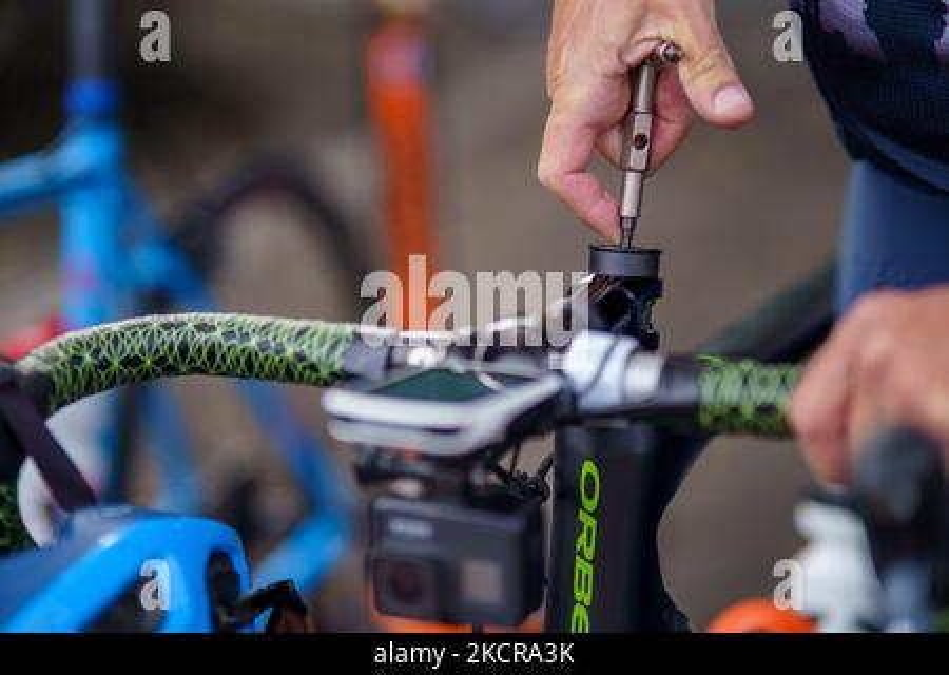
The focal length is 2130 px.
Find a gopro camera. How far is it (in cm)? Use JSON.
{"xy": [458, 557], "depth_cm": 74.6}
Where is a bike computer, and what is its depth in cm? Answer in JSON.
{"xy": [443, 410], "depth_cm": 72.9}
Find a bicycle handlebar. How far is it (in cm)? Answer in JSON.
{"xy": [332, 346], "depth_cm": 85.1}
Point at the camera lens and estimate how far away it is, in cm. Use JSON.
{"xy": [405, 587], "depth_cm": 75.4}
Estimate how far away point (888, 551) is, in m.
0.691
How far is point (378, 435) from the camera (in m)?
0.735
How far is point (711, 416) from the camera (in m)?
0.792
